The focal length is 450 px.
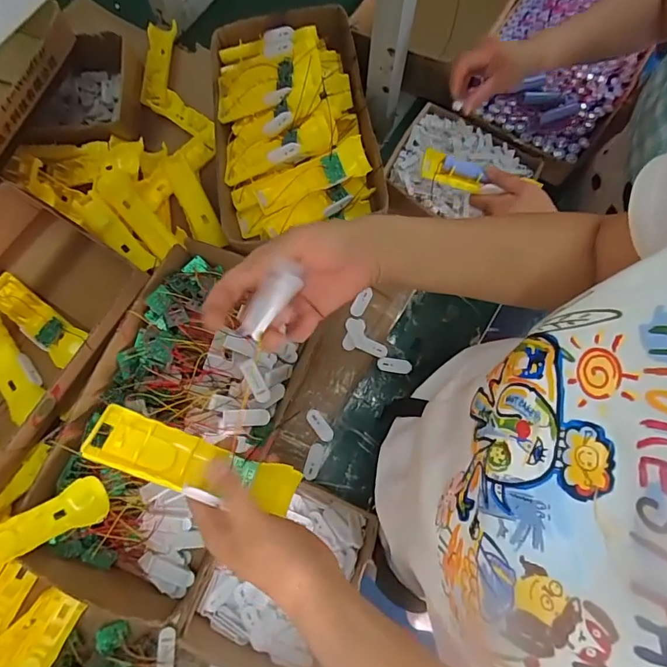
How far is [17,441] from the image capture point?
1.661 ft

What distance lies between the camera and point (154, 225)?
2.074 ft

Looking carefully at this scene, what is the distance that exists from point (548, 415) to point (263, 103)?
0.58 m

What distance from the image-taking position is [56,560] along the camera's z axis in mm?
518

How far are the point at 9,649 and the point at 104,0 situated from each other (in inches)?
37.61

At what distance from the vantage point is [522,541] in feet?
0.70

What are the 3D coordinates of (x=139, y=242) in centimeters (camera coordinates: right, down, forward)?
(-28.0, -13.2, 64.1)

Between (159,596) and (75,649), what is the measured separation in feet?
0.36

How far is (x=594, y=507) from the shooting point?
0.659 feet

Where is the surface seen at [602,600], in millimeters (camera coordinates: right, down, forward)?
(108, 107, 184)

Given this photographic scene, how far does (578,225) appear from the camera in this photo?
37.1 centimetres

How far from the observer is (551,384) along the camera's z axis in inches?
9.24

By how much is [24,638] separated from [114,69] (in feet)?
2.67

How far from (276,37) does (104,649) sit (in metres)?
0.85

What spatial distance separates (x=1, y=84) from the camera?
644 millimetres

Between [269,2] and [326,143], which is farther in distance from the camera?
[269,2]

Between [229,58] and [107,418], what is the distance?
0.59m

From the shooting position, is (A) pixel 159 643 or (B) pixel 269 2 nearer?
(A) pixel 159 643

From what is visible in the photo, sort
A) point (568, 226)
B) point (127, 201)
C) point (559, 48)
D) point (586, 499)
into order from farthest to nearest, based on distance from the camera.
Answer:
point (127, 201)
point (559, 48)
point (568, 226)
point (586, 499)

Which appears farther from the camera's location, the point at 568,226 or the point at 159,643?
the point at 159,643

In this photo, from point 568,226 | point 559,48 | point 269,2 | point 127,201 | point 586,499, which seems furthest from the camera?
point 269,2

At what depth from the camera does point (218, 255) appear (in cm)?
59.2

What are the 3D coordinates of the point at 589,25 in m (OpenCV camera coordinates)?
(0.288, -0.347, 0.500)
